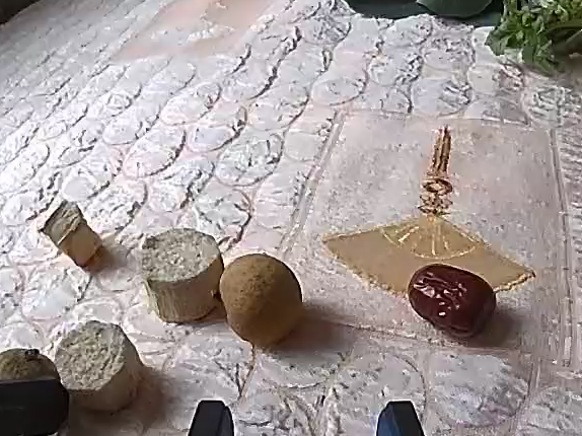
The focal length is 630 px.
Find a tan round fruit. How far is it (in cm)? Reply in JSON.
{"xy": [264, 305], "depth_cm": 19.1}
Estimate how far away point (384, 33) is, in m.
0.365
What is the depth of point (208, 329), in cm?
21.4
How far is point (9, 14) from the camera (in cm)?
63.2
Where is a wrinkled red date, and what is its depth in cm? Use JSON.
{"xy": [454, 301], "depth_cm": 18.1}
